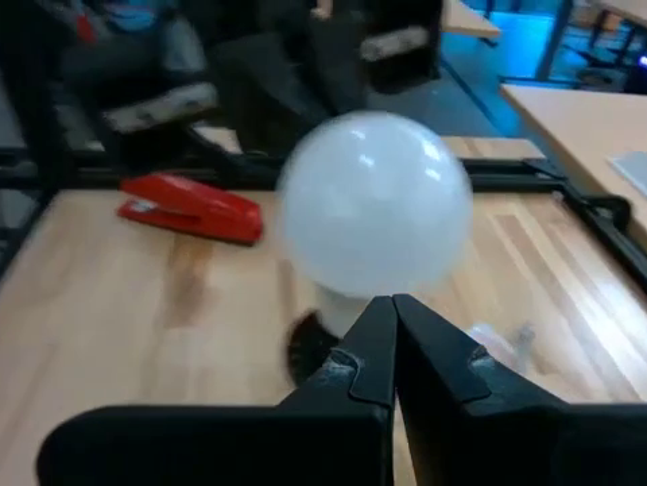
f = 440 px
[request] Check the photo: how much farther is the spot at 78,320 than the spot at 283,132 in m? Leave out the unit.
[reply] 0.230
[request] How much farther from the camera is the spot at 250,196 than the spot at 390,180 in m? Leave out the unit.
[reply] 0.463
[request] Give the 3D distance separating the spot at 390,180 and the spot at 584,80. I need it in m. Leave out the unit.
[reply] 3.741
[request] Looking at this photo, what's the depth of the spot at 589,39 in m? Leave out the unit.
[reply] 3.298
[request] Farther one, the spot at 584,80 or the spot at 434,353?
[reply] spot at 584,80
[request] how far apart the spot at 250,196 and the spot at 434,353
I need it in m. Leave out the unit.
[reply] 0.557
